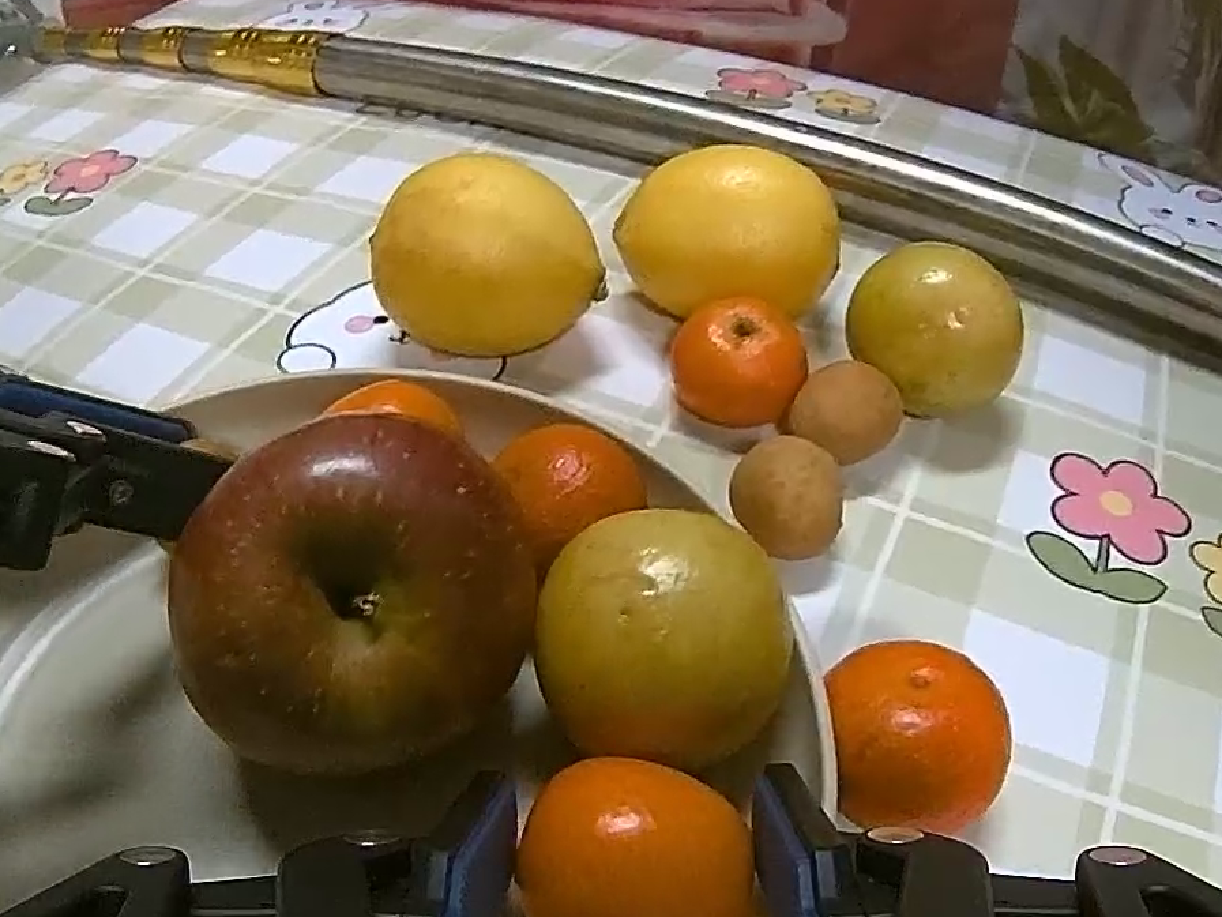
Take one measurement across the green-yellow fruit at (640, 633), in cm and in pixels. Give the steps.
Real size ≈ 4.6 cm
Edge pixels: (537, 617), (794, 658)
Size in the image = √((794 - 537)² + (658 - 617)²) = 260 px
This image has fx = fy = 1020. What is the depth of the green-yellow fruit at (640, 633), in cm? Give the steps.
Distance = focal length × real size / size in the image = 1020 × 4.6 / 260 = 18.0 cm
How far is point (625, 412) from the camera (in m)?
0.28
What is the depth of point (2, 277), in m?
0.33
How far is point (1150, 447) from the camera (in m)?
0.28
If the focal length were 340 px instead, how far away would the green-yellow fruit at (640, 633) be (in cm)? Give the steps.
Distance = focal length × real size / size in the image = 340 × 4.6 / 260 = 6.0 cm
